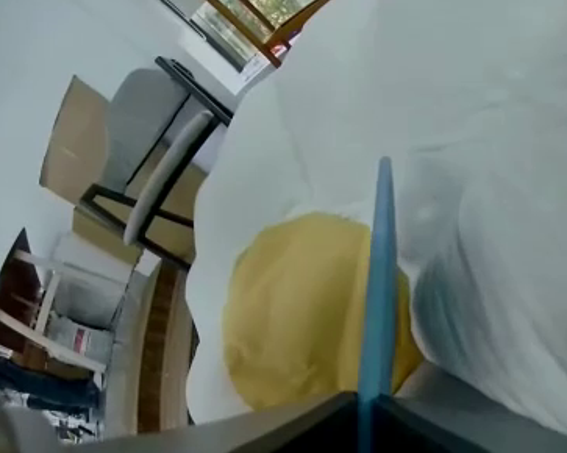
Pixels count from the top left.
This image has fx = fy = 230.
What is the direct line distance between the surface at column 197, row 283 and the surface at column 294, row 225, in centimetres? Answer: 30.2cm
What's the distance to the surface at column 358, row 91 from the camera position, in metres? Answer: 0.281m
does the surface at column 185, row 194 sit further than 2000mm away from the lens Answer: no
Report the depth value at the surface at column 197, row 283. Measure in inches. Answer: 23.6in
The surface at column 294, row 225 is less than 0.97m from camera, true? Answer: yes
